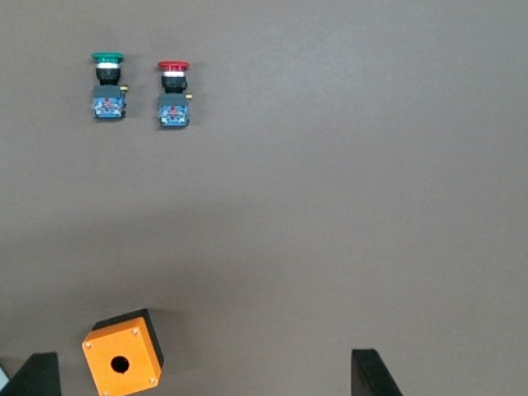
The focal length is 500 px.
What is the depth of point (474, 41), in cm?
61.9
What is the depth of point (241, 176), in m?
0.634
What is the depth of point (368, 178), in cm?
63.7
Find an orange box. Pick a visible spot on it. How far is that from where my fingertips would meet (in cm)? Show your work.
Where the fingertips would meet: at (206, 359), depth: about 16.4 cm
Orange box: at (123, 353), depth: about 59.1 cm
Ahead = object depth - fingertip depth = 59.1 - 16.4 = 42.7 cm
Right of the fingertips: about -12.7 cm
Down from the fingertips: about 14.9 cm
Distance = sqrt(ahead^2 + right^2 + down^2) = sqrt(42.7^2 + (-12.7)^2 + 14.9^2) = 47.0 cm
